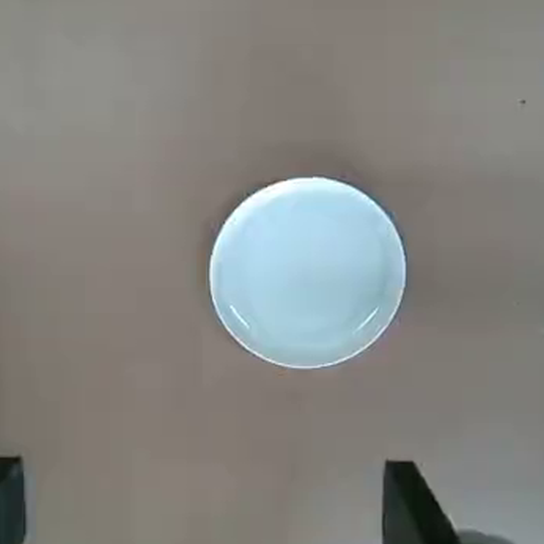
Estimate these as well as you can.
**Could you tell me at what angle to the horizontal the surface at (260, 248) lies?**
around 5 deg

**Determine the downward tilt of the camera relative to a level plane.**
around 76 deg

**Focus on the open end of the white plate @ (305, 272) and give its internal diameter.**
around 172 mm

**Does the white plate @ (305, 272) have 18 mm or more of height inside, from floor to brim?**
no

